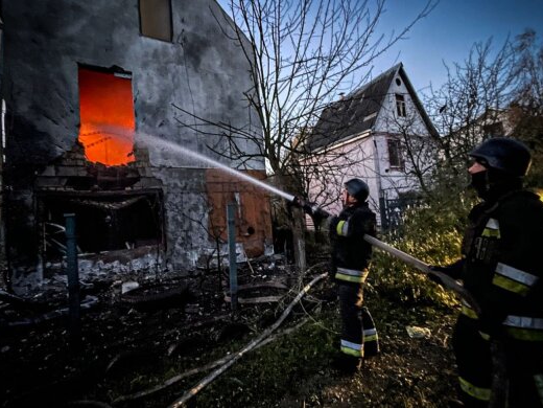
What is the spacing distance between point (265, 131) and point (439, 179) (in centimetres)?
604

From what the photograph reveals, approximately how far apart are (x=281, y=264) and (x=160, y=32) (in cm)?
864

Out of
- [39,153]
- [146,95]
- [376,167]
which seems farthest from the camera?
[376,167]

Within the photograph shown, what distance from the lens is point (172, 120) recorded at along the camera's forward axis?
868 cm

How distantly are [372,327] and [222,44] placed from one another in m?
10.2

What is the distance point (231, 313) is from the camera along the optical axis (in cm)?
490

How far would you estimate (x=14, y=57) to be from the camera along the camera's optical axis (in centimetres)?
686

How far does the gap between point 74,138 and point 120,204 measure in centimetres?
212

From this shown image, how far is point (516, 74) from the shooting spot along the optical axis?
301 inches

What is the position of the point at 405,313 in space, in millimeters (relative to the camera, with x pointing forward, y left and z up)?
(4250, -2083, -1695)

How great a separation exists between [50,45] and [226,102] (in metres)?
5.00

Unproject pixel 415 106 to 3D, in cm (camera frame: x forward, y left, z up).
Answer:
(1233, -646, 439)

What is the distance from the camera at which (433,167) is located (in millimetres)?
8711

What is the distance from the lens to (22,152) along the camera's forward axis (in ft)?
22.2

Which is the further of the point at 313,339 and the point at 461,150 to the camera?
the point at 461,150

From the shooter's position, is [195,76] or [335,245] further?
[195,76]

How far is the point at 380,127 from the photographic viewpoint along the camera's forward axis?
15235mm

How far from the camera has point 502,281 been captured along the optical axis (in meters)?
1.75

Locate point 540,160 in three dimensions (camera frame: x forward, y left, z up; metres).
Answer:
(12.07, -11.81, 1.90)

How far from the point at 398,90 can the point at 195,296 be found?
16.5 m

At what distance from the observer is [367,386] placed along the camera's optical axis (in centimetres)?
270

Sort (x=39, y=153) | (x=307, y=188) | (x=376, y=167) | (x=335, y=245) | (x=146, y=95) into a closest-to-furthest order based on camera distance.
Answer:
(x=335, y=245) < (x=307, y=188) < (x=39, y=153) < (x=146, y=95) < (x=376, y=167)
